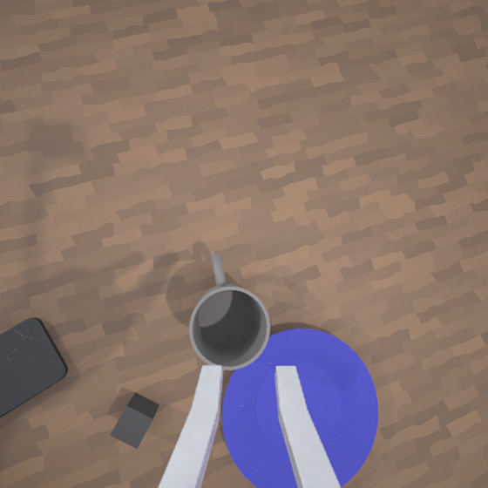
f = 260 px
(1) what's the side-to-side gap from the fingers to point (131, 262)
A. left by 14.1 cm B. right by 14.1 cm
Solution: A.
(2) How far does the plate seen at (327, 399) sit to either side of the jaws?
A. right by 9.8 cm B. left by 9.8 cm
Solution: A.
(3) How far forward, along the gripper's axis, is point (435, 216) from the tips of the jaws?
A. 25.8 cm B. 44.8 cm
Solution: A.
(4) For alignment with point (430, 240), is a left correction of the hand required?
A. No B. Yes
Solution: A.
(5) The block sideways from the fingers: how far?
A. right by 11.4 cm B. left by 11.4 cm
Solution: B.
